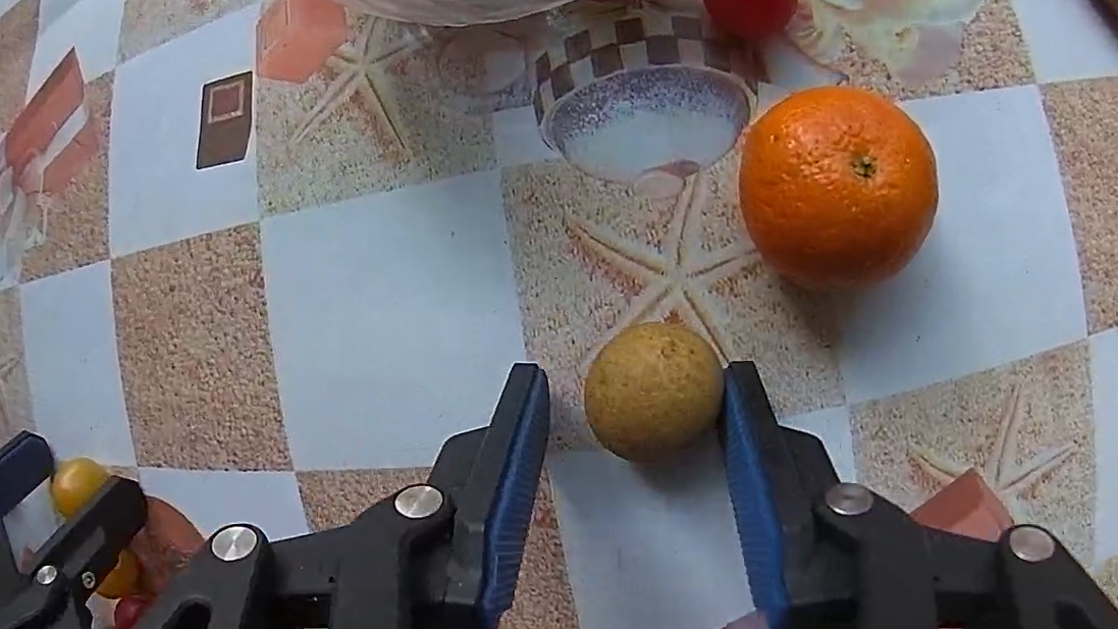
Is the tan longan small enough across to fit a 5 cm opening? yep
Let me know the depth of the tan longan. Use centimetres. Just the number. 10.9
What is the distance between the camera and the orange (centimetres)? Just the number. 9.9
